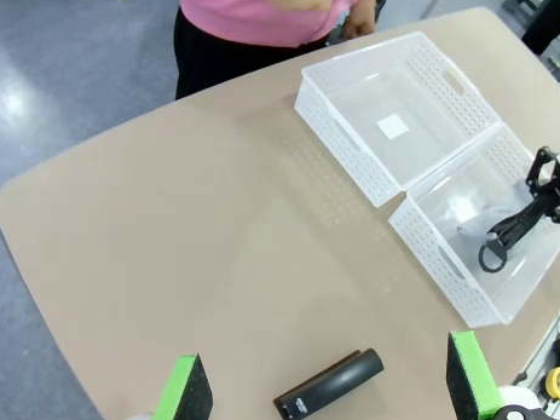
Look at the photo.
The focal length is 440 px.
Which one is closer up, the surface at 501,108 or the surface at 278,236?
the surface at 278,236

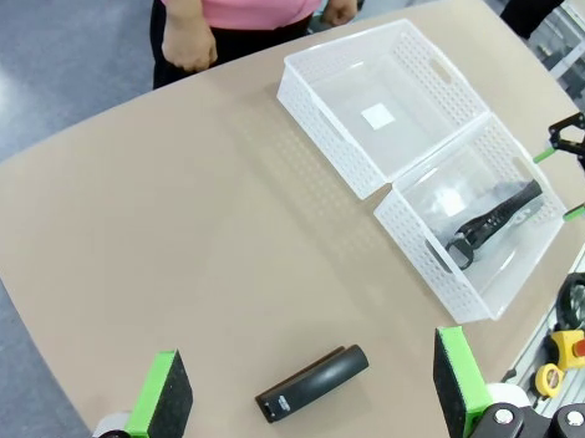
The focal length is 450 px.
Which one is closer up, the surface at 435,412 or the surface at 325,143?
the surface at 435,412

